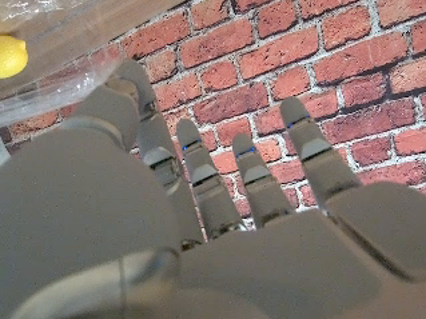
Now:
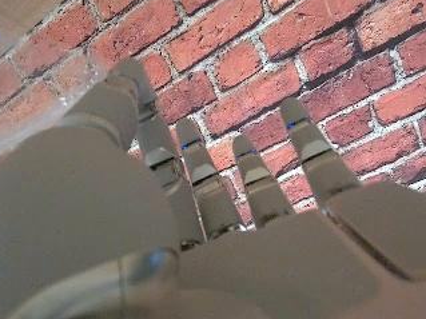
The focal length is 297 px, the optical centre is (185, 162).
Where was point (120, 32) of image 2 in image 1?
[206, 40]
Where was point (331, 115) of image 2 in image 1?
[358, 138]
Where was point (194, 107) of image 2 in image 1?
[249, 108]
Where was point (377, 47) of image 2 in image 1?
[404, 92]
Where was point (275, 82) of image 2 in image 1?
[317, 102]
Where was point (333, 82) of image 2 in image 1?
[363, 112]
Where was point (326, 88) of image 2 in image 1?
[357, 116]
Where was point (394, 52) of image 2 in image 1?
[417, 99]
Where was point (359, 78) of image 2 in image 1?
[386, 113]
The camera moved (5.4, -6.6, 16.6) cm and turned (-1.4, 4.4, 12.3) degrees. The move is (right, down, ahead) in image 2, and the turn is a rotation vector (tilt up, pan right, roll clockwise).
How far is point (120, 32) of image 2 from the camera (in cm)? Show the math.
Match in image 1: (206, 40)
Lens distortion: small, but non-square pixels can throw off triangulation
Depth by eye ~ 54.8 cm
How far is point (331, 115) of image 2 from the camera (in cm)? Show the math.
Match in image 1: (358, 138)
Lens distortion: small
Corrected for the turn = (358, 138) rotated by (1.4, -4.4, -12.3) degrees = (320, 99)
Shift in y = 99 - 115 = -16 px
Pixels from centre = 99 - 162 = -63 px
Depth = (focal length * move down - pixels from centre * move ahead) / shift = (297 * (-6.6) - (-63) * 16.6) / (-16) = (-1960.2 - (-1045.8)) / (-16) = -914.4 / (-16) = 57.1 cm
